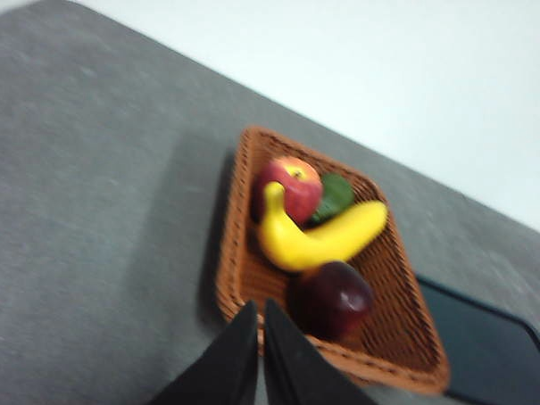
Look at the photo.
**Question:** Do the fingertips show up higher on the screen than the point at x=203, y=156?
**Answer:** nope

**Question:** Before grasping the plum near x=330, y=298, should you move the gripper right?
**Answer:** yep

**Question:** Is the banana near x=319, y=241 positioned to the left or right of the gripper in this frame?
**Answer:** right

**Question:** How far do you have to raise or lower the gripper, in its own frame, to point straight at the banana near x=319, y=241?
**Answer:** 8.4 cm down

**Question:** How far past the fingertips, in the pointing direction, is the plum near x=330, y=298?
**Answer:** 16.9 cm

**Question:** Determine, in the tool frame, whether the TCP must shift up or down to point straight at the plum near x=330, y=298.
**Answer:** down

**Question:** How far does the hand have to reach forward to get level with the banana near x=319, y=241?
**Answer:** 23.9 cm

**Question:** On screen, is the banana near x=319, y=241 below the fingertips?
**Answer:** nope

